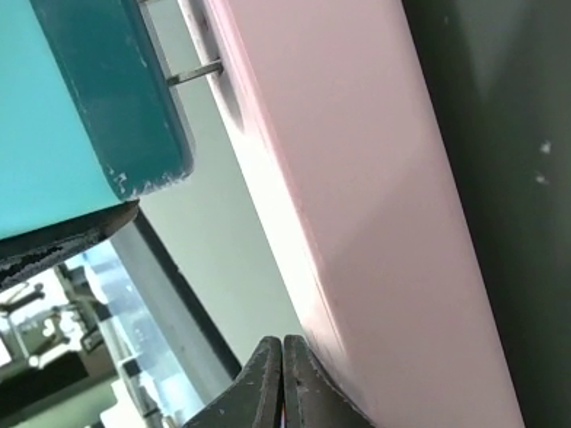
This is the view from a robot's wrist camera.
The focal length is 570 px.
What is the distance between the camera and the spot at pixel 364,353 (m)?
Answer:
About 0.096m from the camera.
For this image, determine the depth of the spot at pixel 75,56. (in m)
Answer:
Approximately 0.080m.
What's the distance to the spot at pixel 427,392 from the camera position (m)?
Answer:
0.099m or so.
Where along the depth axis is the spot at pixel 82,222, counting from the camera (m)?
Answer:
Close to 0.095m.
